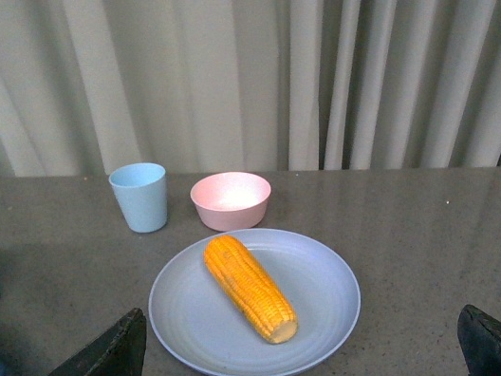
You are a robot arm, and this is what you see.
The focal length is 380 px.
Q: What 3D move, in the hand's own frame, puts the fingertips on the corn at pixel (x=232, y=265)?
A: 4.9 cm left; 16.7 cm down; 26.1 cm forward
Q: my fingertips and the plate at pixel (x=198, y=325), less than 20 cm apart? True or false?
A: false
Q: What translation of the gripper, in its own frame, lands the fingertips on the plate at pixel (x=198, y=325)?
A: 8.3 cm left; 21.2 cm down; 21.8 cm forward
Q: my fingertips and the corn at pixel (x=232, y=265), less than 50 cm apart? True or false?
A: true
